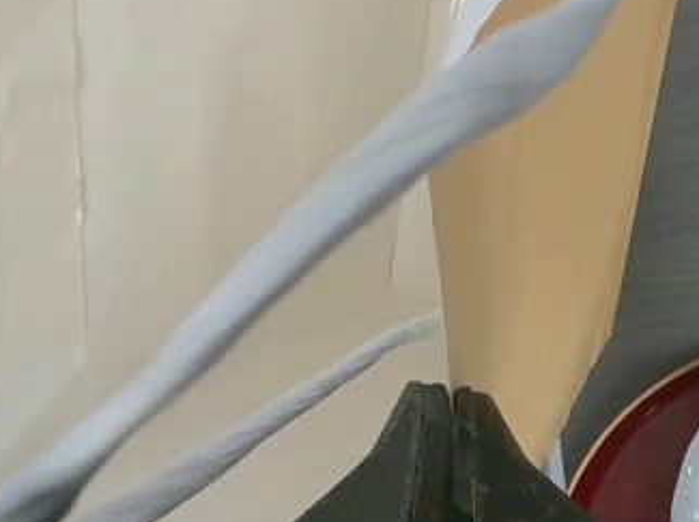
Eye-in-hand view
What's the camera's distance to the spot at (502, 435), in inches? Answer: Roughly 4.5in from the viewpoint.
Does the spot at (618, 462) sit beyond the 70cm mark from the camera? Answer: No.
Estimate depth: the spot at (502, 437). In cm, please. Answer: Roughly 11.3cm.
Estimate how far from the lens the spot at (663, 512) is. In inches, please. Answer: The spot at (663, 512) sits about 17.3in away.
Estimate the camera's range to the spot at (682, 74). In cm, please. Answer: Close to 45.7cm.
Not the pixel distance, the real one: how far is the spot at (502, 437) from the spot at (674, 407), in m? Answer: I'd say 0.364m.
